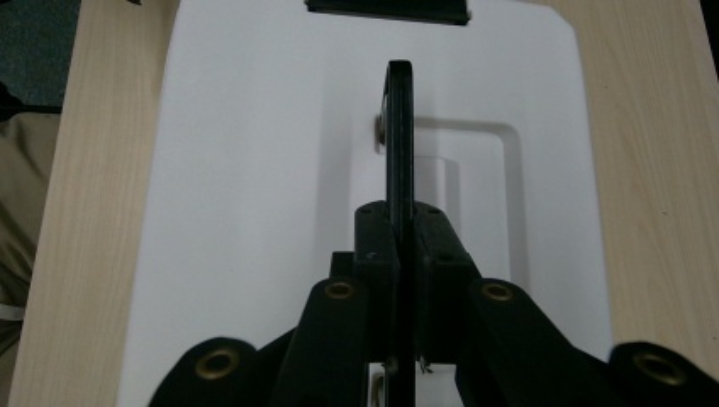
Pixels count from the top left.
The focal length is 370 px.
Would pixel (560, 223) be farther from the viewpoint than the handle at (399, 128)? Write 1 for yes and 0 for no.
1
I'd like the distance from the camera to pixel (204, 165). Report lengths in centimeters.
13.8 cm from the camera.
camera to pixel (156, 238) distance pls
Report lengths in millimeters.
It's about 125 mm away.
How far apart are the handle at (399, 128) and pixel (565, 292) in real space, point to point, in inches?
approx 3.9 in
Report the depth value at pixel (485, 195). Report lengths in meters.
Pixel (485, 195) sits about 0.158 m away.
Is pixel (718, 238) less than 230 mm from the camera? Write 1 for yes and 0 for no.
0
